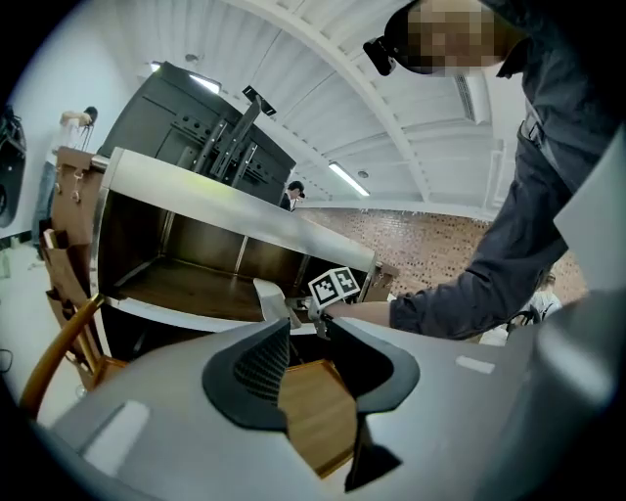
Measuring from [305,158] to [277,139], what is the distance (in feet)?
2.825

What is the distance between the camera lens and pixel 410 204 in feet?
9.798

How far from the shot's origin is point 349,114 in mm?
1655

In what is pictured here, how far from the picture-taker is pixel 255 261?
734 mm

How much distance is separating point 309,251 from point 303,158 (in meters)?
3.669

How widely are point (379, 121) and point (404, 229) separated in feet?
7.399

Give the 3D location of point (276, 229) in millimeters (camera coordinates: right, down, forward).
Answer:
(-80, -44, 311)

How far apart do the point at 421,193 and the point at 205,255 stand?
349.1cm

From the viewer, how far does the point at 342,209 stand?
15.302 feet

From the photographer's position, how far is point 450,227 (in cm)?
226.0

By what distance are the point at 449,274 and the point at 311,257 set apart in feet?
9.312

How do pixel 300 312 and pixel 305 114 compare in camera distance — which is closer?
pixel 300 312

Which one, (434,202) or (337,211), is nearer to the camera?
(434,202)

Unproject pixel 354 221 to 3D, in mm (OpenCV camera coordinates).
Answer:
(1198, -817, 4172)

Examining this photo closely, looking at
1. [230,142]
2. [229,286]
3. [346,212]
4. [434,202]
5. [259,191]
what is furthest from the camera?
[346,212]

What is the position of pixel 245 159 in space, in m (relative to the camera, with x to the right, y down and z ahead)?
(-0.379, -0.505, 0.716)

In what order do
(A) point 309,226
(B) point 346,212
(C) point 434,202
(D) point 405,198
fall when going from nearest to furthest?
1. (A) point 309,226
2. (C) point 434,202
3. (D) point 405,198
4. (B) point 346,212

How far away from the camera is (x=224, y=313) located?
35.6 cm

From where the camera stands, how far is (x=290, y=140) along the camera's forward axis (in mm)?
2498

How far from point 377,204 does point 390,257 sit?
4.918ft

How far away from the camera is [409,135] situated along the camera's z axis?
158.9 centimetres

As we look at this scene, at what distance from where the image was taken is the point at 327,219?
16.764 feet

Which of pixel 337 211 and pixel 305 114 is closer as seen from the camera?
pixel 305 114
